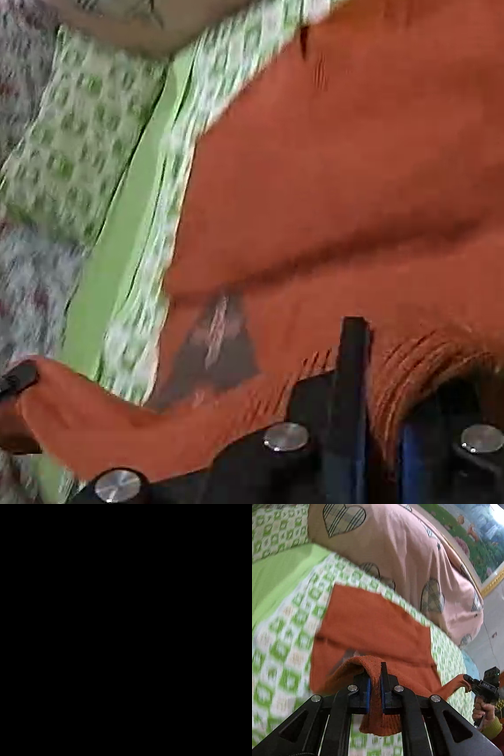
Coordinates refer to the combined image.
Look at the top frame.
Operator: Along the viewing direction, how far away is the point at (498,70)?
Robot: 26.9cm
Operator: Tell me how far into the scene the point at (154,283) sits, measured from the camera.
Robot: 56.7cm
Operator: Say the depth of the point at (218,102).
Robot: 58.5cm
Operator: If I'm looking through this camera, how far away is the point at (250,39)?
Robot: 56.8cm
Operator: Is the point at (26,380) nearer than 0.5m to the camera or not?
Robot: yes
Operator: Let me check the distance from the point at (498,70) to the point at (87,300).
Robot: 63.4cm
